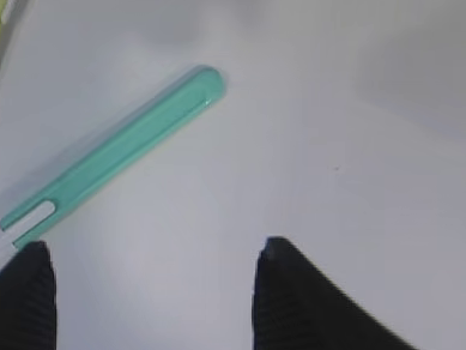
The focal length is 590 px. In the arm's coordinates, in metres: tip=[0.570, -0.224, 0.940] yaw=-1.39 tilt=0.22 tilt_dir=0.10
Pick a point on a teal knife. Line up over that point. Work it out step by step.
Teal knife: at (113, 157)
Where the gripper would land: (139, 125)
Gap right in the image ~ -0.012 m
Gap up in the image ~ -0.014 m
Image right, in the arm's axes = (cos(yaw), sin(yaw)) = (cos(-1.39), sin(-1.39)) = (0.180, -0.984)
Image up, in the arm's axes = (-sin(yaw), cos(yaw)) = (0.984, 0.180)
Move = gap right * image right + gap up * image up = -0.012 * (0.180, -0.984) + (-0.014) * (0.984, 0.180) = (-0.016, 0.009) m
Goal = tip + move = (0.570, -0.224) + (-0.016, 0.009) = (0.554, -0.215) m
Distance to move = sqrt((-0.016)**2 + 0.009**2) = 0.018 m
Lined up before moving (within 0.02 m)? 0.018 < 0.02, so yes
